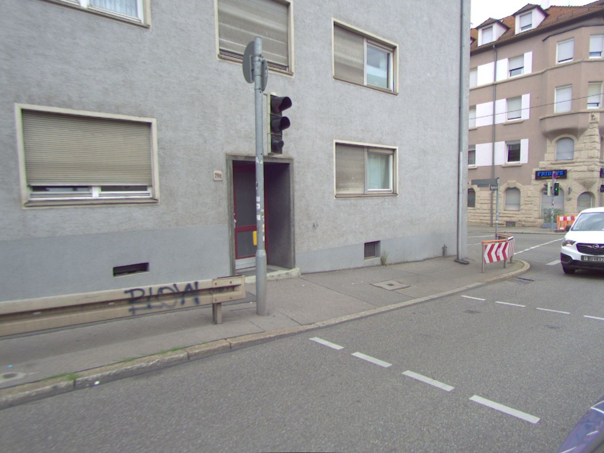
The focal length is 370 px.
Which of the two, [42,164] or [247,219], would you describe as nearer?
[42,164]

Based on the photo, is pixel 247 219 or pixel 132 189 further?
pixel 247 219

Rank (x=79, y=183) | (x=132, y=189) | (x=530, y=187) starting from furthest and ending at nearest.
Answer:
(x=530, y=187), (x=132, y=189), (x=79, y=183)

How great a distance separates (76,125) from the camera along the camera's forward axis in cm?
545

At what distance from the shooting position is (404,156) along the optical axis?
1066 centimetres

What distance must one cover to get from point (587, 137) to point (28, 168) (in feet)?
102

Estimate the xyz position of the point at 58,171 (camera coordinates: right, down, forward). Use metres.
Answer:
(-3.52, -0.76, 5.41)

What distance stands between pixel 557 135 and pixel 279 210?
26.8m

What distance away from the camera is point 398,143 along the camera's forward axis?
10.4 meters

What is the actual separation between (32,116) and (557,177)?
101 feet

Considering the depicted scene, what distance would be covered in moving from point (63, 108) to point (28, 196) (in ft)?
4.20

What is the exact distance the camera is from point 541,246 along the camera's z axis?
16.6 metres

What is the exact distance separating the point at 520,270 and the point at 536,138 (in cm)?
2212

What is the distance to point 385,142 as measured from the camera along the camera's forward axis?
10.1 metres

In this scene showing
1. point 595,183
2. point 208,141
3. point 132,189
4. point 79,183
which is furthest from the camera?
point 595,183

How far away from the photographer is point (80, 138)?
555cm

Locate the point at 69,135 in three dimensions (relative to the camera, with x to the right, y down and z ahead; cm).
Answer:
(-338, -127, 543)

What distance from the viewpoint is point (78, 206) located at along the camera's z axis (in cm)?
547

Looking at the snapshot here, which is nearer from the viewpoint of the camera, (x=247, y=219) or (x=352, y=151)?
(x=247, y=219)

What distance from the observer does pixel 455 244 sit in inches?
343

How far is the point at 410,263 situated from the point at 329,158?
3.89 metres

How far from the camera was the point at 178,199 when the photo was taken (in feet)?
21.1

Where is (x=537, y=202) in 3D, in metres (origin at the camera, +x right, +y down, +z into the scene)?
(17.58, -1.76, 27.93)
